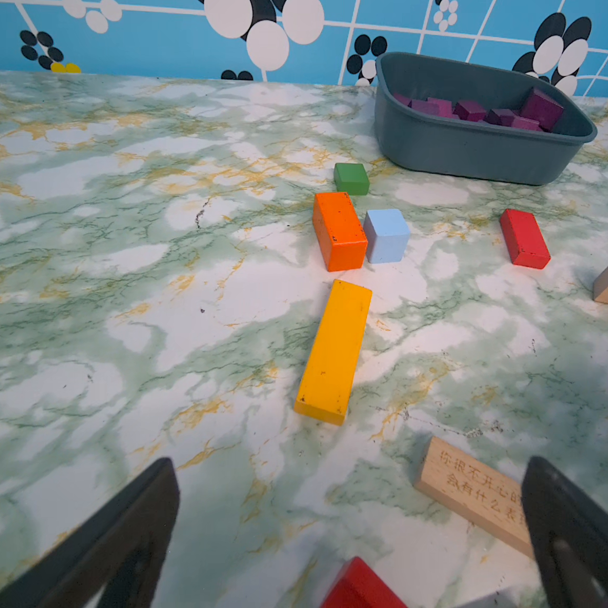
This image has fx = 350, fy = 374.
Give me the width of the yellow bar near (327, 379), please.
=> 0.029 m
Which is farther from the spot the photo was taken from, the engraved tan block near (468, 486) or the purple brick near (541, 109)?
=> The purple brick
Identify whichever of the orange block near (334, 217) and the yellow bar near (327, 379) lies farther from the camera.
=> The orange block
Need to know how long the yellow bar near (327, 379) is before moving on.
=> 0.092 m
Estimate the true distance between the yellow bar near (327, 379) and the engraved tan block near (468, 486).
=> 0.092 m
